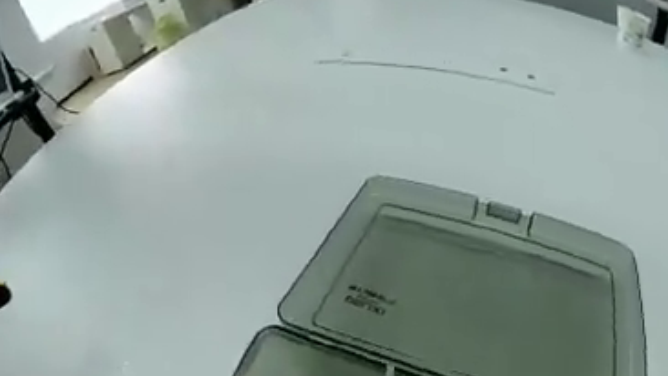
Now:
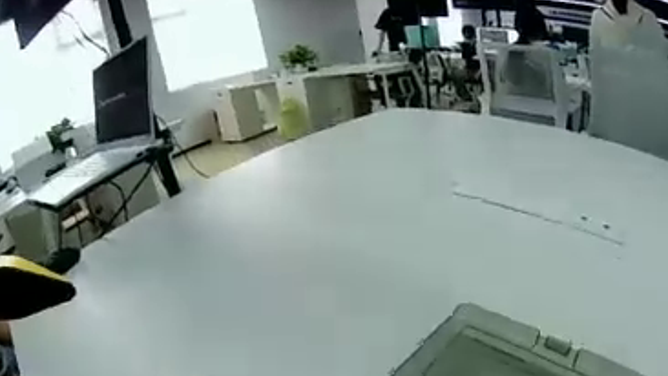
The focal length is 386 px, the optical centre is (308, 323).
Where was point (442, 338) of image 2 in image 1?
[353, 225]
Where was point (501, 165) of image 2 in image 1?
[396, 27]
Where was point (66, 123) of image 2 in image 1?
out of view
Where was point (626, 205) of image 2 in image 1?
[548, 55]
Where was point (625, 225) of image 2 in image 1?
[551, 74]
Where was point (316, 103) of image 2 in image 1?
[194, 13]
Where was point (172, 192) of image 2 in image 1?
[47, 137]
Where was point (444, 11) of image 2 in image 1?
out of view
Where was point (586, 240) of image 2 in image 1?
[510, 91]
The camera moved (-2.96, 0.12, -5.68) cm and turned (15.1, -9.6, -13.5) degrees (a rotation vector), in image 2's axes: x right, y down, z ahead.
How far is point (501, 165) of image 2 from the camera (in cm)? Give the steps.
Match in image 1: (396, 27)
Lens distortion: too large to triangulate
Depth ≈ 57.9 cm
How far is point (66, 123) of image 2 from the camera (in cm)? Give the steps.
Match in image 1: out of view, so can't triangulate
Depth ≈ 213.3 cm
